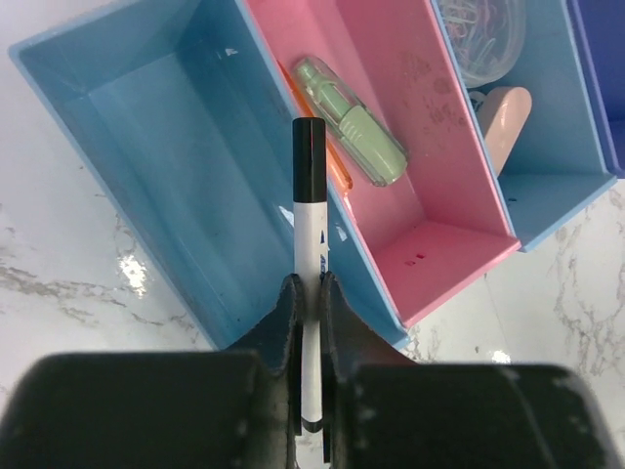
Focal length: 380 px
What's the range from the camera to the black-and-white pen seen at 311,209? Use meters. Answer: Close to 0.131m.
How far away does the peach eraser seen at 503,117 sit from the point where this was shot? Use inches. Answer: Close to 8.5in.
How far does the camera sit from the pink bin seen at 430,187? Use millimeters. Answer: Around 229mm.
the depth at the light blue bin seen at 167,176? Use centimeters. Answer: Its depth is about 19.7cm.
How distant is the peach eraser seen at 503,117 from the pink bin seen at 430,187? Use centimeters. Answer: They're about 5.5cm apart.
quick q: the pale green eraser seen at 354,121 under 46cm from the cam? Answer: yes
